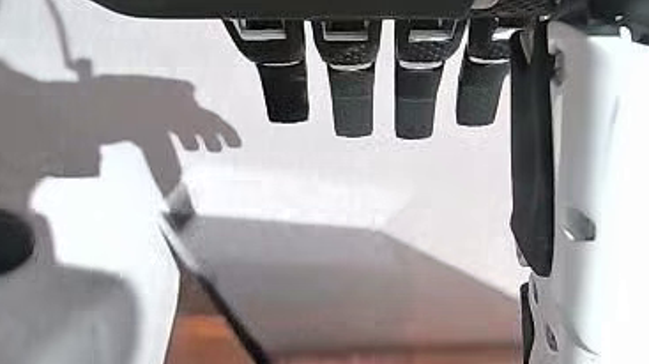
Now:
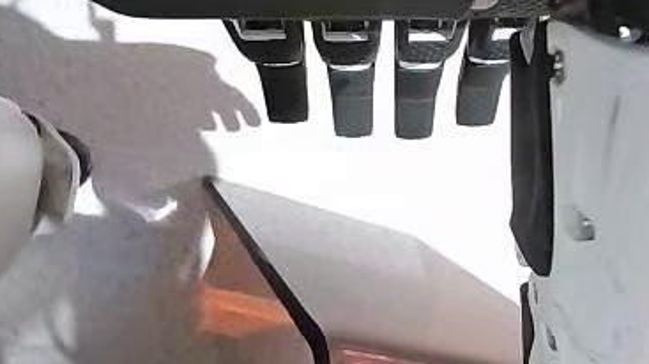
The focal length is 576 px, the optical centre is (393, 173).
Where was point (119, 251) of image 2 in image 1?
[90, 302]
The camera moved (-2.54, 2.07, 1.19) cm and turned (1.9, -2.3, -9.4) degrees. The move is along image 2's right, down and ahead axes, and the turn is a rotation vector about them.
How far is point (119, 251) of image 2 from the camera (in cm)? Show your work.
Same point in image 1: (90, 302)
Lens distortion: small
With the camera's turn undone = (90, 302) rotated by (-1.9, 2.3, 9.4) degrees = (99, 270)
Disparity in x = 99 − 119 = -20 px
Pixels from centre = 99 − 393 = -294 px
Depth = (focal length × move right − pixels from centre × move ahead) ÷ disparity = (576 × (-2.54) − (-294) × 1.19) ÷ (-20) = (-1463.04 − (-349.86)) ÷ (-20) = -1113.18 ÷ (-20) = 55.7 cm
